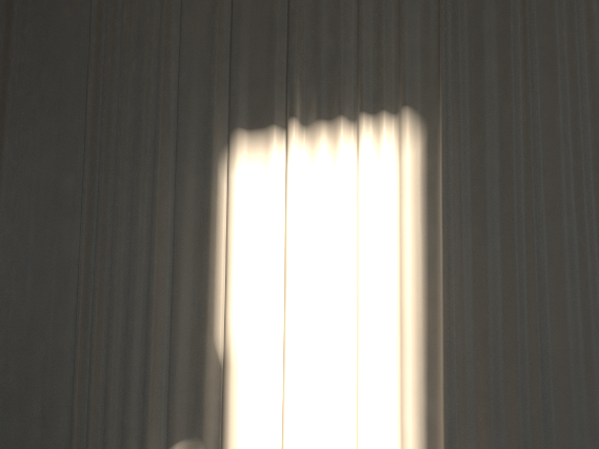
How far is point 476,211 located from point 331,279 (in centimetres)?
135

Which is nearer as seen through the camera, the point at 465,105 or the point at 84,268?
the point at 465,105

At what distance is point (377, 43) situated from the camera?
8543mm

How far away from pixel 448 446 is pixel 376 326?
1.20 metres

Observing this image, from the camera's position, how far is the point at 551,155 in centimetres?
774

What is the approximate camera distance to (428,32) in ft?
27.6

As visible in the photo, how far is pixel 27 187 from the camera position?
9470 mm

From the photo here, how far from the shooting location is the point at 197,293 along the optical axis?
850 centimetres

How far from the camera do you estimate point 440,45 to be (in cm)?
827

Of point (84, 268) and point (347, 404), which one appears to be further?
point (84, 268)

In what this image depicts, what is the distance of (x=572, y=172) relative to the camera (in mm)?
7643

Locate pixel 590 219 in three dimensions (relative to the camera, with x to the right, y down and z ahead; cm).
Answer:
(229, -3, 748)

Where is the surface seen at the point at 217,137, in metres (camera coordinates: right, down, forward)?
(-0.77, -0.79, 8.85)

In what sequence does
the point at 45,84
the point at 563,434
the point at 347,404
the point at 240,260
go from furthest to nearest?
the point at 45,84
the point at 240,260
the point at 347,404
the point at 563,434

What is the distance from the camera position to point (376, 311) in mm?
7864

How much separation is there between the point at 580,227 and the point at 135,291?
4.00 metres

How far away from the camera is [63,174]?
9346mm

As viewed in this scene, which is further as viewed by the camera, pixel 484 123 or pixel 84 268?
pixel 84 268

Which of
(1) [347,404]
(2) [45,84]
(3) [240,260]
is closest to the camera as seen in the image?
(1) [347,404]

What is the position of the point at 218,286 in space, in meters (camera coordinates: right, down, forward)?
(-0.74, 0.57, 8.48)

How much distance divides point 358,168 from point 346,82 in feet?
2.70

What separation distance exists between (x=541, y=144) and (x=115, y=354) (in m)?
4.22

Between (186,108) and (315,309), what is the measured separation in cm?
238
